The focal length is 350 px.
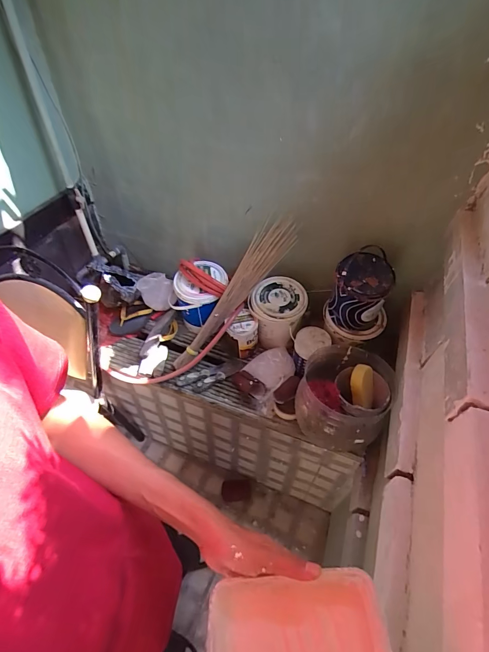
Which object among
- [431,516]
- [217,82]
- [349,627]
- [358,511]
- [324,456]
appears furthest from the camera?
[324,456]

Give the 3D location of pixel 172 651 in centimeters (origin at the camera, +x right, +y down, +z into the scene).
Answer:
(-22.2, 100.5, 107.4)

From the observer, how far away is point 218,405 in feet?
3.536

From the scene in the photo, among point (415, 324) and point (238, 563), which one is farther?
point (415, 324)

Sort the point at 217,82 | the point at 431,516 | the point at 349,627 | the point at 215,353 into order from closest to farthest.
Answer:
the point at 349,627
the point at 431,516
the point at 217,82
the point at 215,353

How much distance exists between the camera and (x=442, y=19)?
0.608 m

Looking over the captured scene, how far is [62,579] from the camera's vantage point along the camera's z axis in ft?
0.964

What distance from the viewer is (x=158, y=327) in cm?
119.0

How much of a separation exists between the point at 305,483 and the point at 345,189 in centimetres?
99.1

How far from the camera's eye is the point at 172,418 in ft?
4.155

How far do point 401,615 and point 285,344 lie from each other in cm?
73.9

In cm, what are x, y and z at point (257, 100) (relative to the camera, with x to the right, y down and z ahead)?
(3.0, -51.6, 79.5)

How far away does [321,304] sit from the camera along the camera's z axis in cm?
126.0

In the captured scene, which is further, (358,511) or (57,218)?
(57,218)

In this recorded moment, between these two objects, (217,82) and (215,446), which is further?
(215,446)

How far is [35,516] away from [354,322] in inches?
34.80

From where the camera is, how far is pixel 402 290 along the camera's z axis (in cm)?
107.9

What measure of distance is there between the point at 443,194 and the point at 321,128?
32.9 cm

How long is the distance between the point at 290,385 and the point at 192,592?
818 millimetres

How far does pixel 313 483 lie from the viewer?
1.232m

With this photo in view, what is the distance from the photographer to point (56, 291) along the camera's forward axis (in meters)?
0.899

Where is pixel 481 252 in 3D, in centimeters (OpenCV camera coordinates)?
(48.9, -15.1, 71.7)

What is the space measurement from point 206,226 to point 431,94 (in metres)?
0.708
